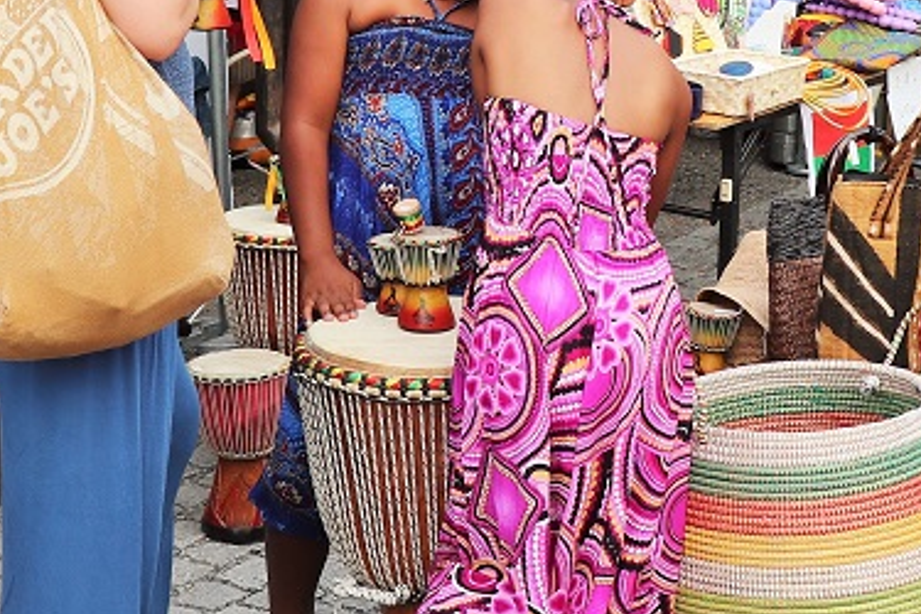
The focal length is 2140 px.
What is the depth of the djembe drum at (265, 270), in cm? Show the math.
Edge pixels: (262, 204), (262, 349)
Real size ≈ 32.3 cm
Size in the image = 349 − 204 = 145 px
Depth = focal length × real size / size in the image = 2140 × 32.3 / 145 = 476.7 cm
